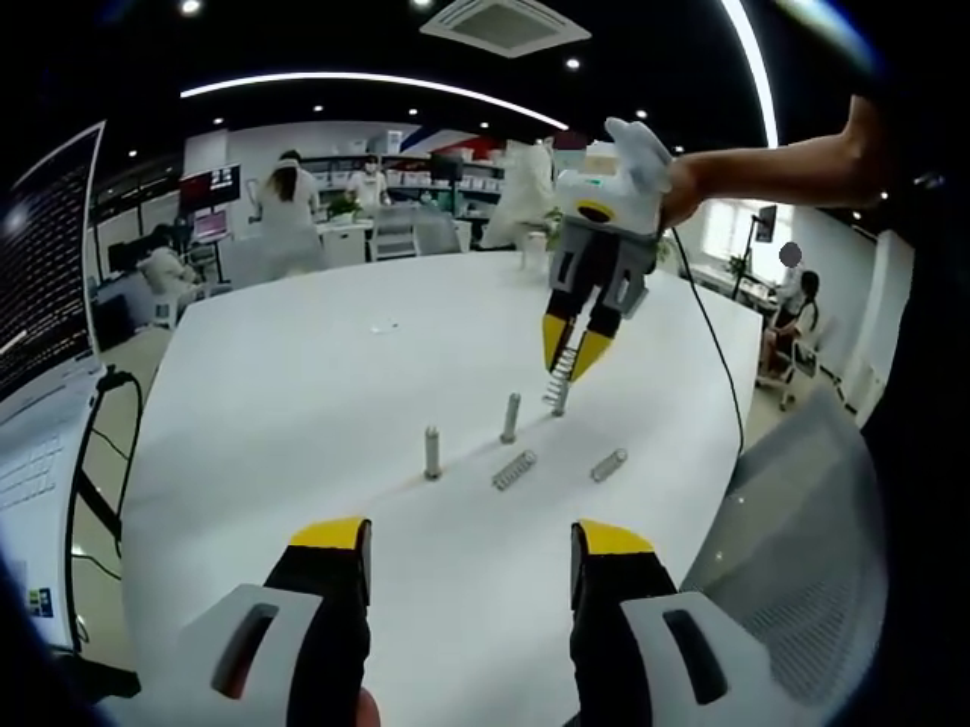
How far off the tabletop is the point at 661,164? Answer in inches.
11.1

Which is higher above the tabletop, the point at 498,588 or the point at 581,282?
point at 581,282

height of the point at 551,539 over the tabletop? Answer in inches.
0.0

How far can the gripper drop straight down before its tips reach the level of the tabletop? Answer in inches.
5.0

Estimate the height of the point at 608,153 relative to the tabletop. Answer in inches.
11.1

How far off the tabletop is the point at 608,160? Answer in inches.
10.9

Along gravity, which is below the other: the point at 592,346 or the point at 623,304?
point at 592,346

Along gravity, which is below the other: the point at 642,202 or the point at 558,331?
point at 558,331

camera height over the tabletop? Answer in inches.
9.3

